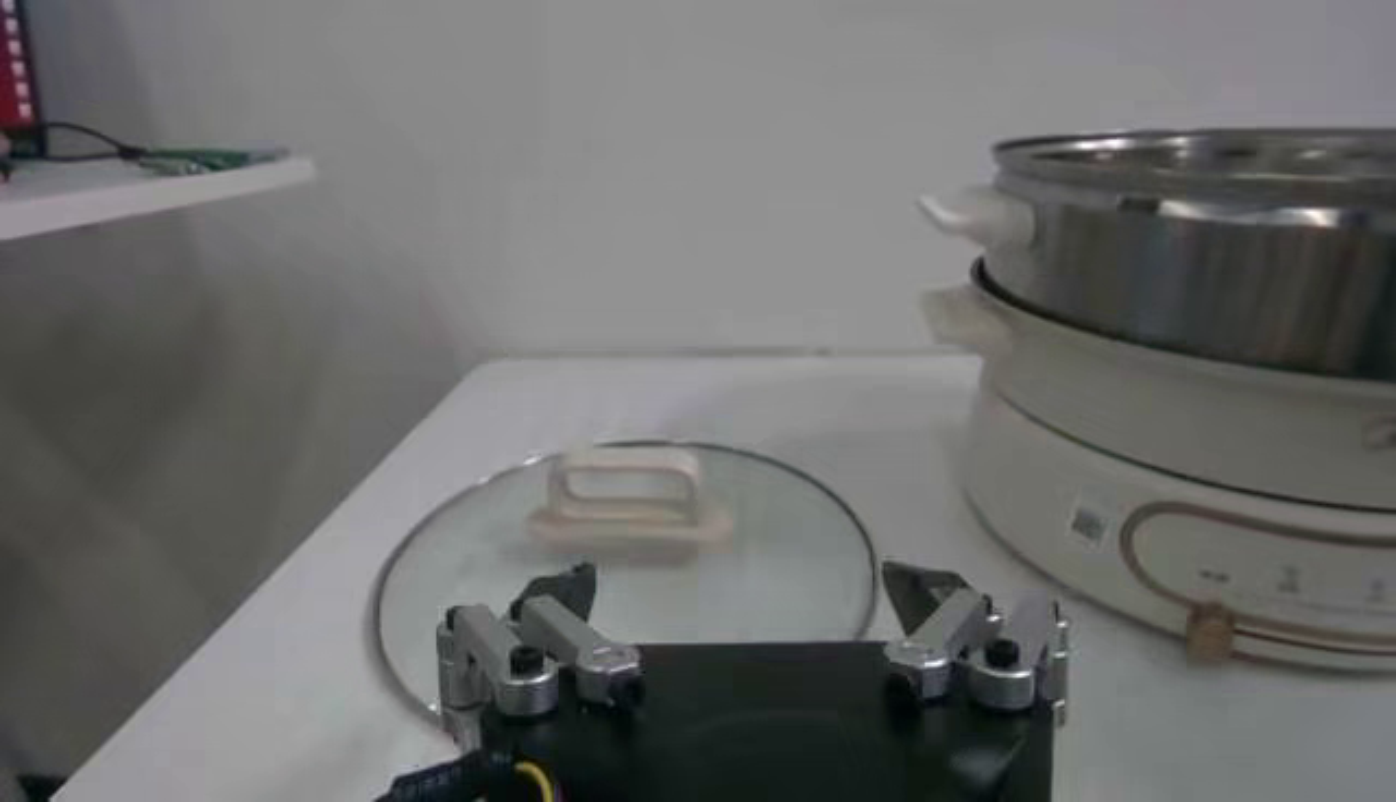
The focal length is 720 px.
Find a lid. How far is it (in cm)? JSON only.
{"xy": [738, 569], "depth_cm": 41.1}
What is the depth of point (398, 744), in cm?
30.9
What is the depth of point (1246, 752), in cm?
29.4
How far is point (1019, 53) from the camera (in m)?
0.61
